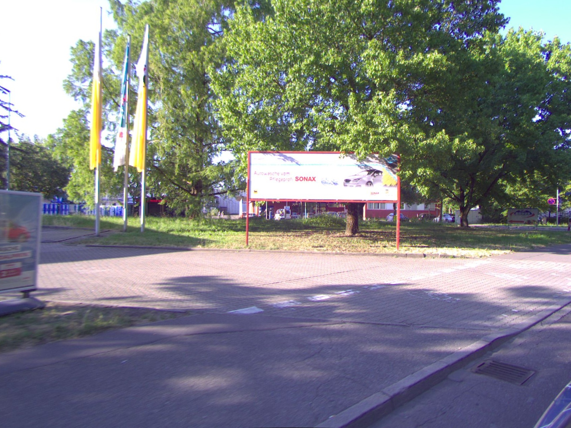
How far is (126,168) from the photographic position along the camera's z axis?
64.3ft

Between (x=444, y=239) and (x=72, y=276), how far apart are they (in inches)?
513

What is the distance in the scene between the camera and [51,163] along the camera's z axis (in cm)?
2835

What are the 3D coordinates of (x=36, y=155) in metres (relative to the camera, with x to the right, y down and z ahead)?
(-21.85, -4.98, 31.54)

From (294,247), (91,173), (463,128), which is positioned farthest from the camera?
(91,173)

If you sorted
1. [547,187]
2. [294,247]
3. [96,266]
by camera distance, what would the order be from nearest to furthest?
[96,266], [294,247], [547,187]

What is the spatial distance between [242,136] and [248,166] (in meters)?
1.07

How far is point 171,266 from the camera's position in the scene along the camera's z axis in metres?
8.56

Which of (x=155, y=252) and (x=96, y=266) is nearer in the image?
(x=96, y=266)

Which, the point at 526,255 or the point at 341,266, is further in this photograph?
the point at 526,255

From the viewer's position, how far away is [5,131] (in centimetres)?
2463

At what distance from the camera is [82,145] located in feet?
56.7

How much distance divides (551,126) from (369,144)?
523 inches

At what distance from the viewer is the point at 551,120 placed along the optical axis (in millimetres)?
17828

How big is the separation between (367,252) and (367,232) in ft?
19.1

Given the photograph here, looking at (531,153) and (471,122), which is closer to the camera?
(471,122)

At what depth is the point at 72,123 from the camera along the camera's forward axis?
57.6 ft

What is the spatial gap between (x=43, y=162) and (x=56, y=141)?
1573 cm

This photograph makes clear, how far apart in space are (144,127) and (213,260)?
11.5 metres

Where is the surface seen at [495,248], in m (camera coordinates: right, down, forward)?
(7.17, 1.15, 11.95)

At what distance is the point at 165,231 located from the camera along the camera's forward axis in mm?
15856

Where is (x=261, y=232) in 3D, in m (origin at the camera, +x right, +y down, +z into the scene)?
(-1.07, 0.82, 16.08)

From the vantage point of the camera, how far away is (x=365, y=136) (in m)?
10.7
